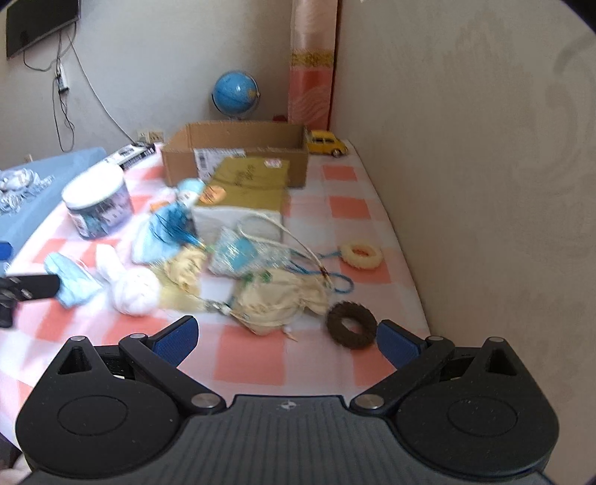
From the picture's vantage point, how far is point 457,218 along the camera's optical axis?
21.6 cm

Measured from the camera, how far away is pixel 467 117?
7.27 inches

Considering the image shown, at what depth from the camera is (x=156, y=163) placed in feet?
1.642

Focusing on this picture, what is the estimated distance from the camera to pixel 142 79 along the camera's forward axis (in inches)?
42.08

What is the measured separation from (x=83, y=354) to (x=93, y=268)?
11.10 inches

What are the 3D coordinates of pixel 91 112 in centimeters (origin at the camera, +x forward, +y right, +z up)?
(114.0, -113.9, 82.7)

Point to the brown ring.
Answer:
(351,325)

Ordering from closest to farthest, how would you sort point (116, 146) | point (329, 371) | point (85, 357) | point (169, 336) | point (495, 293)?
point (85, 357) < point (169, 336) < point (495, 293) < point (329, 371) < point (116, 146)

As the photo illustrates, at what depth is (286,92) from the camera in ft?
3.888

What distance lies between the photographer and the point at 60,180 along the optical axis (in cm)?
65.6

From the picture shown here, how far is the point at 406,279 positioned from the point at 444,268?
0.198 ft

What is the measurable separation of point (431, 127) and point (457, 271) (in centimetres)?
15.9

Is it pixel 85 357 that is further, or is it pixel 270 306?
pixel 270 306

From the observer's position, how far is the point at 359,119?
1.775 ft

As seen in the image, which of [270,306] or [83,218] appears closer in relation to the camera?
[270,306]

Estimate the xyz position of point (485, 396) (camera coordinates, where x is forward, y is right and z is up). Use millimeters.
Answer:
(48, 48, -34)

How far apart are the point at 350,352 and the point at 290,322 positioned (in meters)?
0.060

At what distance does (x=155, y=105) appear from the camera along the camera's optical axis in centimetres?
118.0
